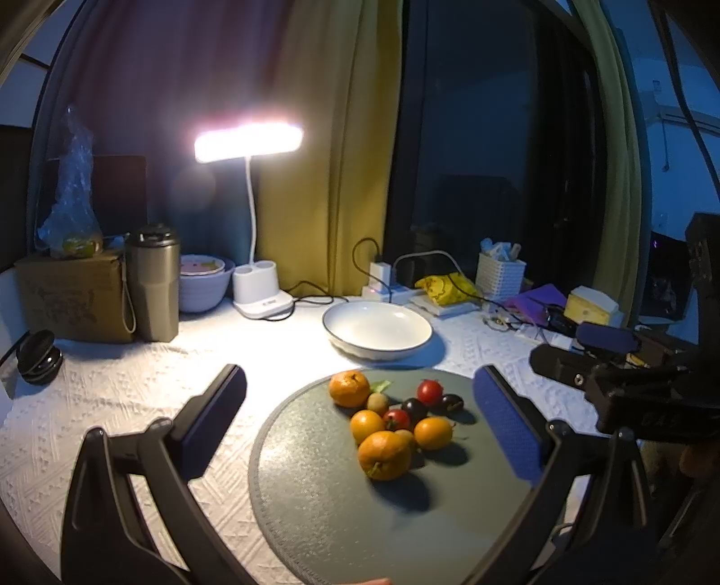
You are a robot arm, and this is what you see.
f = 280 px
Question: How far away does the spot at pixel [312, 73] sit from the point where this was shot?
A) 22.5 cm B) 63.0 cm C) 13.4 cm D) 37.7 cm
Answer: D) 37.7 cm

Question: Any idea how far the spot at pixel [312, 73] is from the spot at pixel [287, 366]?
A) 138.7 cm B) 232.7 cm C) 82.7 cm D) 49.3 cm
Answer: D) 49.3 cm

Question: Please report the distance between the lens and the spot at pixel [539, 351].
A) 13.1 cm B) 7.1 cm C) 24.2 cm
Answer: A) 13.1 cm

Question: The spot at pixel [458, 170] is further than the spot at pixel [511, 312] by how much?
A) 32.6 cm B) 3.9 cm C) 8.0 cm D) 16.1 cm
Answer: D) 16.1 cm

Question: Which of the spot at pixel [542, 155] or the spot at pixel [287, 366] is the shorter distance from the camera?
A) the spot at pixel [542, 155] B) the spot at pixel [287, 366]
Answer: B) the spot at pixel [287, 366]

